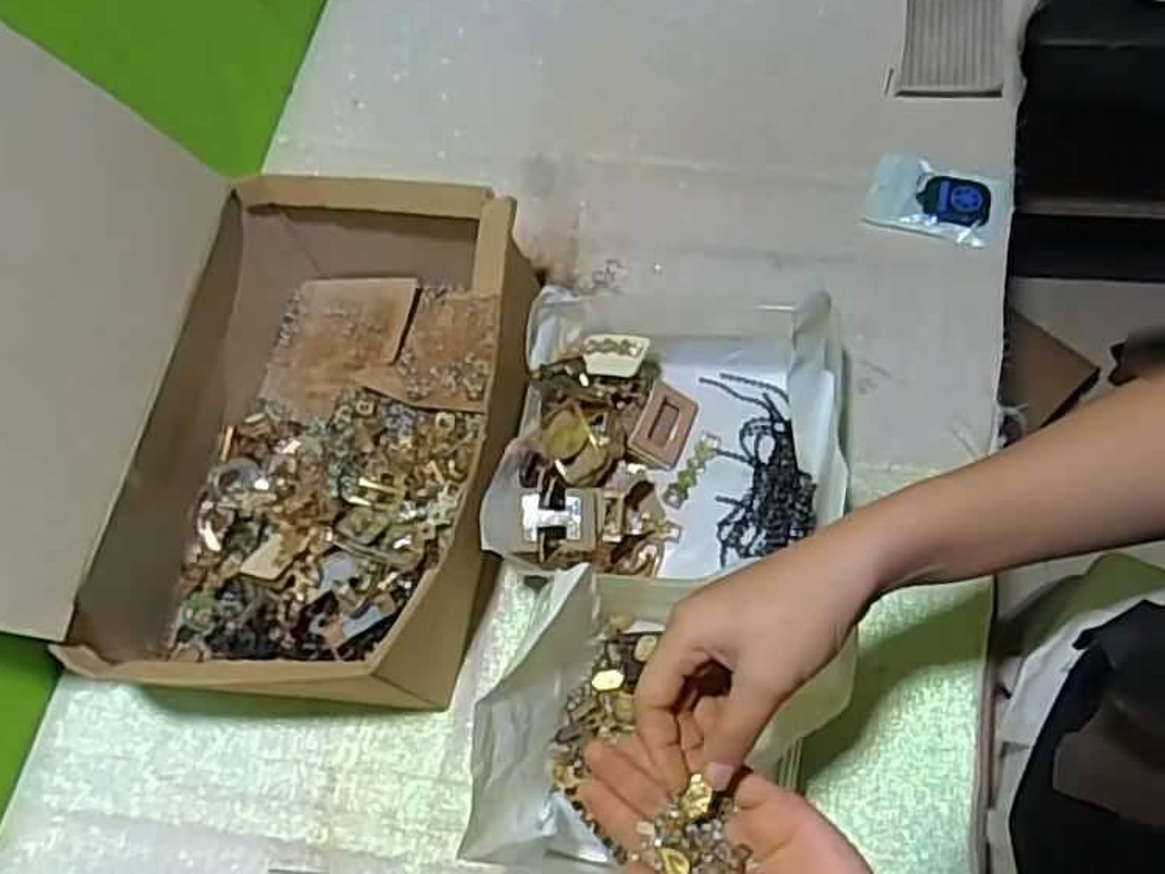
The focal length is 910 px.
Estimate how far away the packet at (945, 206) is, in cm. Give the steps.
Endpoints: (871, 184), (1005, 218)
Real size ≈ 10.5 cm
Size in pixels = √((1005 − 871)² + (218 − 184)²) = 138 px
Depth = focal length × real size ÷ size in pixels = 910 × 10.5 ÷ 138 = 69.2 cm
